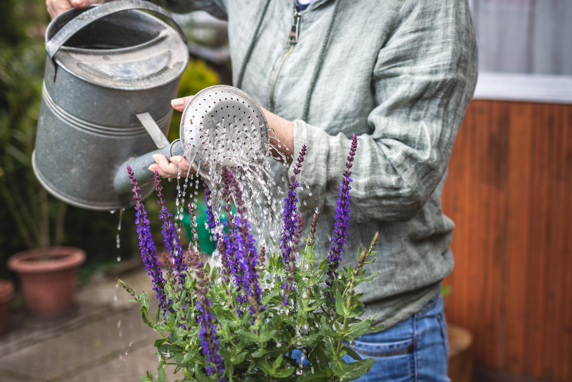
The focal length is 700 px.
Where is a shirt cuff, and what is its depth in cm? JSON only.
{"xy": [311, 165], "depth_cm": 89.7}
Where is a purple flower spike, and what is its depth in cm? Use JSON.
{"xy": [245, 247], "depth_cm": 70.0}
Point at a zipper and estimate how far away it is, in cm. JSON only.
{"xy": [293, 42], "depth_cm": 103.0}
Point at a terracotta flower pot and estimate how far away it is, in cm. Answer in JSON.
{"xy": [49, 279], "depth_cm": 240.0}
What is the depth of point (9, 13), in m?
2.572
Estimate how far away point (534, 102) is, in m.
1.708
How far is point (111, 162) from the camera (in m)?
0.988
